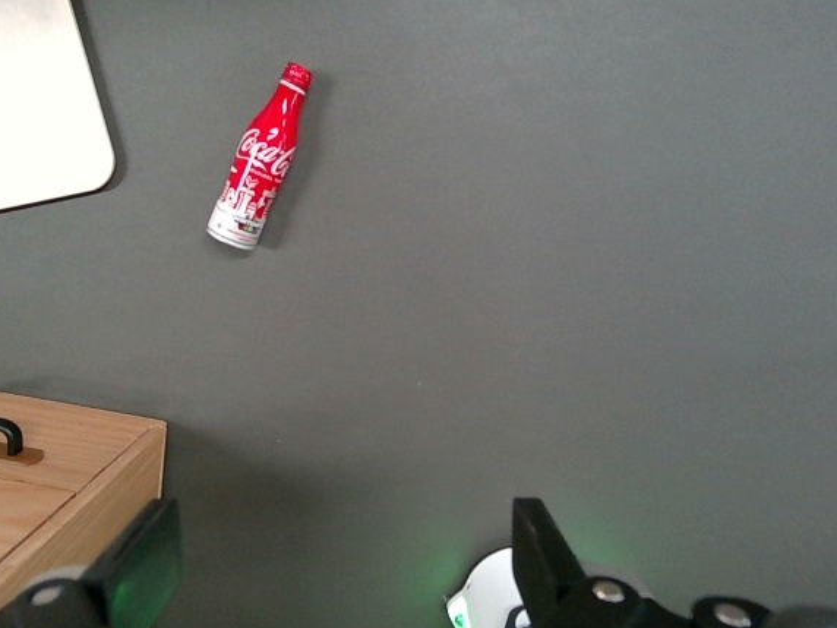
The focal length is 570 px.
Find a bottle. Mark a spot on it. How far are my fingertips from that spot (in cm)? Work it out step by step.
Where the fingertips would meet: at (340, 509), depth ≈ 15.5 cm
Bottle: at (262, 161), depth ≈ 54.5 cm
Forward = object depth − fingertip depth = 54.5 − 15.5 = 39.0 cm
Right of the fingertips ≈ -9.9 cm
Down from the fingertips ≈ -20.2 cm
Total distance = √(forward² + right² + down²) = √(39.0² + (-9.9)² + (-20.2)²) = 45.0 cm
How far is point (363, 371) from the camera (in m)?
0.642
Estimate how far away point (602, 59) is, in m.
0.565
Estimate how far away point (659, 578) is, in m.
0.693
